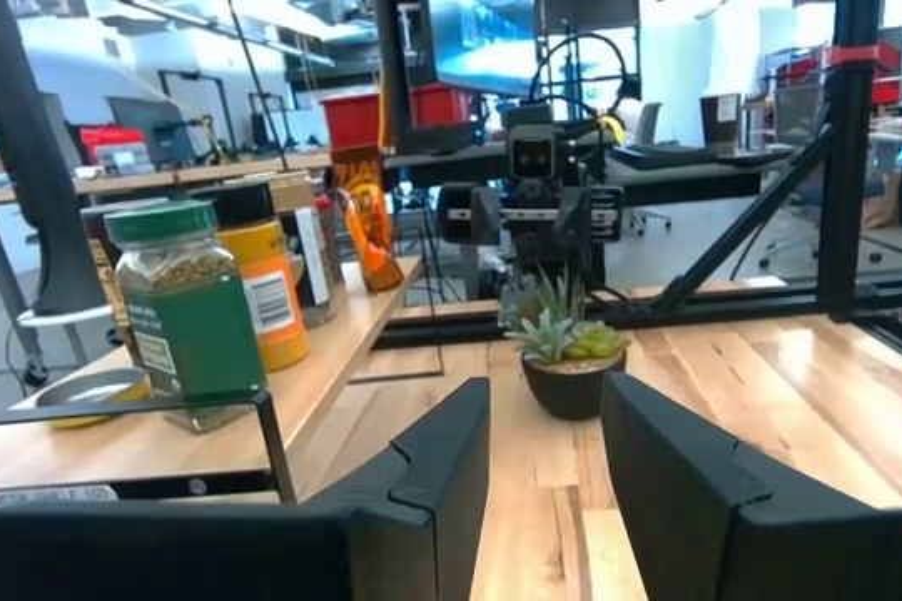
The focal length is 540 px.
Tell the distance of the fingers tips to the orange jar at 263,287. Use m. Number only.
0.254
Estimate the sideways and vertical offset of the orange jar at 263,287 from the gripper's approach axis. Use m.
left: 0.150 / down: 0.042
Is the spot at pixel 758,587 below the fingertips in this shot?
yes
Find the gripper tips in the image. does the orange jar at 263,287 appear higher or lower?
higher
